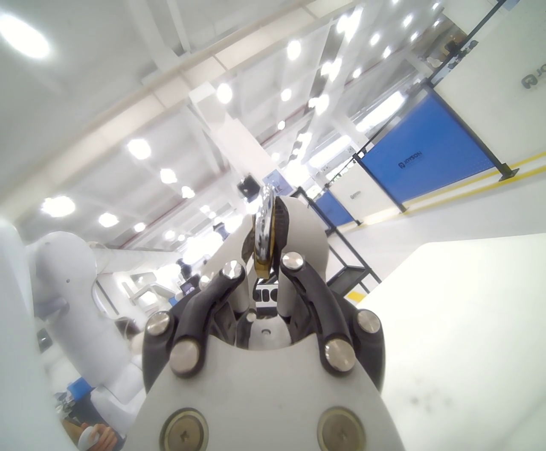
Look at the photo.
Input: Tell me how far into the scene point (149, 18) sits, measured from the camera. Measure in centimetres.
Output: It's 178.6 centimetres away.
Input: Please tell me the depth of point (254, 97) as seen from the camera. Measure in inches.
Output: Roughly 137.1 inches from the viewpoint.
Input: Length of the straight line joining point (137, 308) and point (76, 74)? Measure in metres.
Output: Roughly 4.941 metres in a straight line.
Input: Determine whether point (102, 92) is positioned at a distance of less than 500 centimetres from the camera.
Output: yes
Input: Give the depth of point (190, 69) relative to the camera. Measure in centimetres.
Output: 233.2 centimetres, roughly.
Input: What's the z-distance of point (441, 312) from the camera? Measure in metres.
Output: 0.376 metres or so.
